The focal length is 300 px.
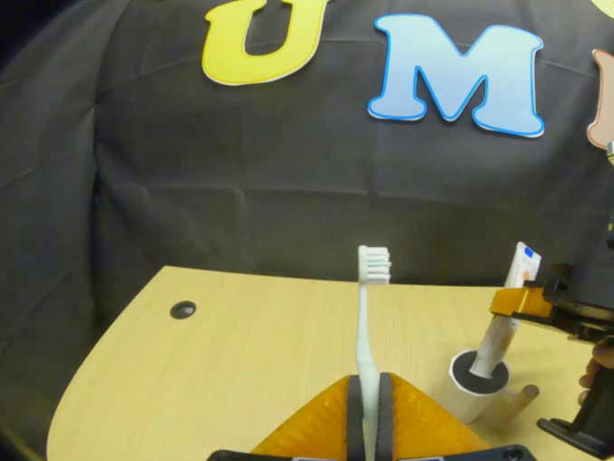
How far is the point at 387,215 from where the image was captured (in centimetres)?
64.0

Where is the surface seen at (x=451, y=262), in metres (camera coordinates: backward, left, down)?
(-0.653, -0.357, 0.086)

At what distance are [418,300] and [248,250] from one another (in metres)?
0.45

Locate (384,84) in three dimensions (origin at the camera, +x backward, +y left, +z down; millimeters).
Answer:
(-522, -141, -350)

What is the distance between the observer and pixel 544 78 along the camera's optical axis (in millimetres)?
403

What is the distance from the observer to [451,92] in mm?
491

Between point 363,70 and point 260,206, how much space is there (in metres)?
0.42

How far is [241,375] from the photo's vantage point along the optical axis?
404 millimetres

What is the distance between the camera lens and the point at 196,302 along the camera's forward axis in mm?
595

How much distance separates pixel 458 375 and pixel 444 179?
1.526 feet

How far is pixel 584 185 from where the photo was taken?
473mm

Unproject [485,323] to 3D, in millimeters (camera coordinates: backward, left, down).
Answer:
(-481, -356, 212)

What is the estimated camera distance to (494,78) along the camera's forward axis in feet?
1.47

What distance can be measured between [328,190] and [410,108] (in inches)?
10.65

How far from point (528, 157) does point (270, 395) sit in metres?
0.74

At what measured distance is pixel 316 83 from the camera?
555 millimetres

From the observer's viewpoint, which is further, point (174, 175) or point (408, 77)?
point (174, 175)

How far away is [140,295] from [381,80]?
30.14 inches

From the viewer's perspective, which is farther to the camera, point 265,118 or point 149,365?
point 265,118

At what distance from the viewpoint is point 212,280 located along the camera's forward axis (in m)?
0.68
